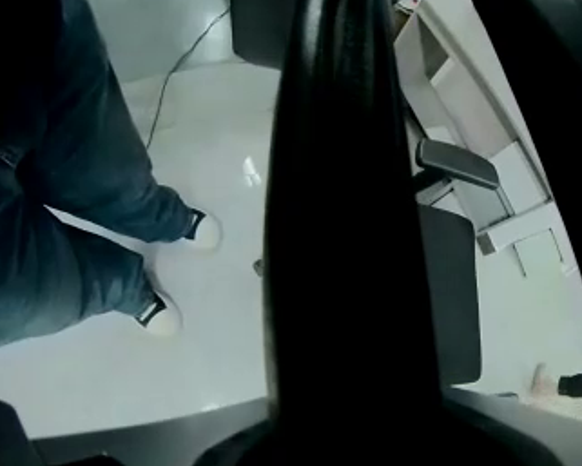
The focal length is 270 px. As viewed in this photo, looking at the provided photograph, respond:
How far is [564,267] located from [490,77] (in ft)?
3.739

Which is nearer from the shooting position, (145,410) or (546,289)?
(145,410)

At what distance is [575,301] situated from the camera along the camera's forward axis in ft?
3.805

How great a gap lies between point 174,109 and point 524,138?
50.16 inches

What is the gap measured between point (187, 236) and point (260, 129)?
0.578 m

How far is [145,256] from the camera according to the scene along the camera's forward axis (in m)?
1.019

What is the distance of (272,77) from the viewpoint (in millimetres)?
1109

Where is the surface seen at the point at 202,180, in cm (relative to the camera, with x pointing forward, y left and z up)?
(114.3, 36.3, 21.1)

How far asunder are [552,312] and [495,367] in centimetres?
62.1

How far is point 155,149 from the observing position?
115.9cm

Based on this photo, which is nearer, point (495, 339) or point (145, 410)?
point (145, 410)

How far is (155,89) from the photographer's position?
1.003 meters

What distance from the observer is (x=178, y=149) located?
1.175 metres

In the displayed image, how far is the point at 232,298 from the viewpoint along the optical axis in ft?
3.307

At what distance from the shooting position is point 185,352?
36.53 inches

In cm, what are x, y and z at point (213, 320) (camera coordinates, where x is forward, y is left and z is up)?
(97.6, 28.6, -30.1)

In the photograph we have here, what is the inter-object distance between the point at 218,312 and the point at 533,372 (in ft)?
5.338

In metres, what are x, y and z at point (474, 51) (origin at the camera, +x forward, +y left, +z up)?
(0.648, -0.525, 0.595)

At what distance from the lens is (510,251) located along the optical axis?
119.2 centimetres

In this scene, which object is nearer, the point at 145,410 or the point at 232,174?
the point at 145,410

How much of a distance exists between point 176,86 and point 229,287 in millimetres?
782
